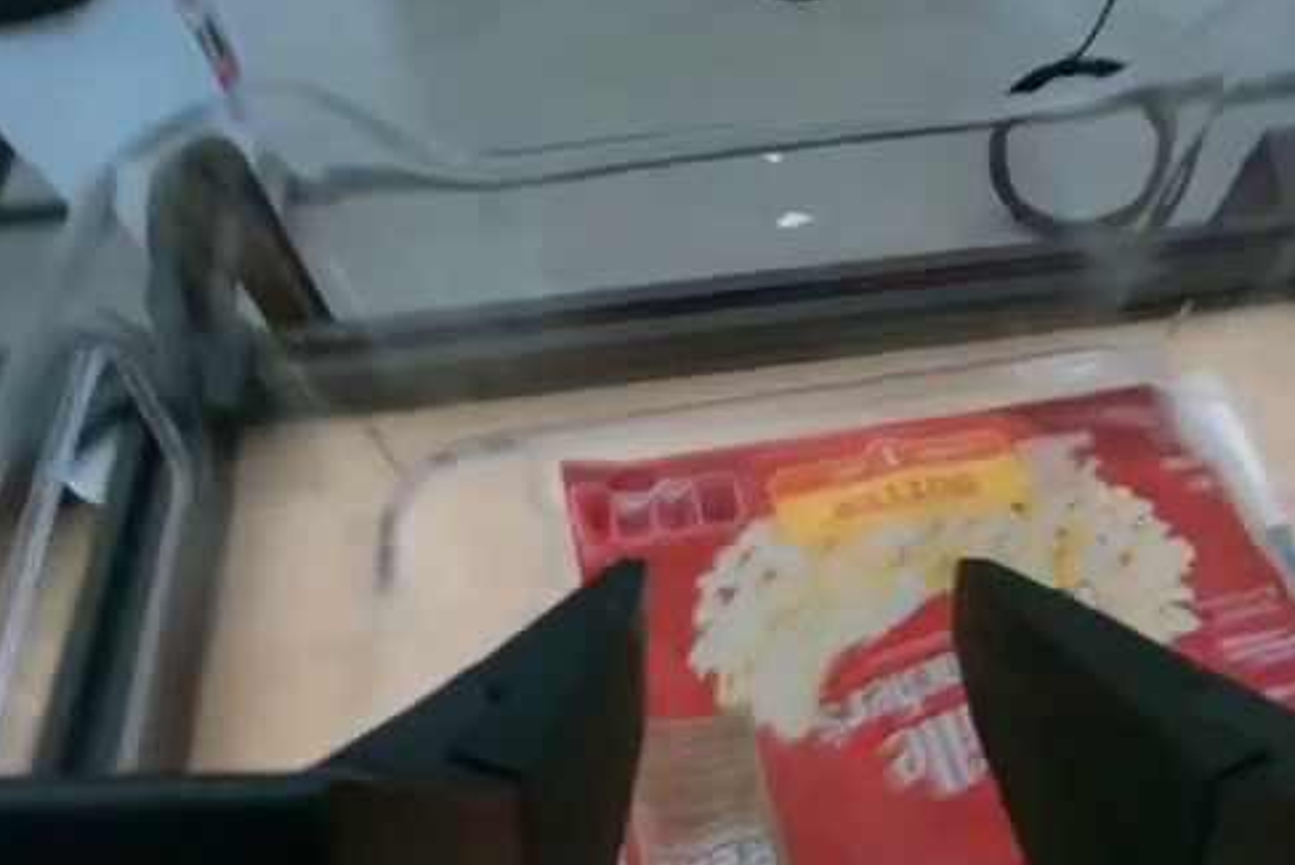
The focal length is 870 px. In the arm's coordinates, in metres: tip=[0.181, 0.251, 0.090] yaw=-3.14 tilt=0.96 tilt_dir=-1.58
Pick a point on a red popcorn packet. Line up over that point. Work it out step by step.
Red popcorn packet: at (815, 789)
Spot straight below the gripper: (762, 760)
Offset right in the picture ≈ 0.011 m
Offset up in the picture ≈ -0.006 m
Picture right, in the arm's axes = (cos(yaw), sin(yaw)) = (cos(-3.14), sin(-3.14)) = (-1.000, -0.002)
Picture up, in the arm's axes = (-sin(yaw), cos(yaw)) = (0.002, -1.000)
Move = offset right × picture right + offset up × picture up = 0.011 × (-1.000, -0.002) + (-0.006) × (0.002, -1.000) = (-0.011, 0.006) m
New position = tip + move = (0.181, 0.251) + (-0.011, 0.006) = (0.170, 0.257) m
Distance to move = √((-0.011)² + 0.006²) = 0.013 m
Lined up before the move (within 0.02 m)? 0.013 < 0.02, so yes
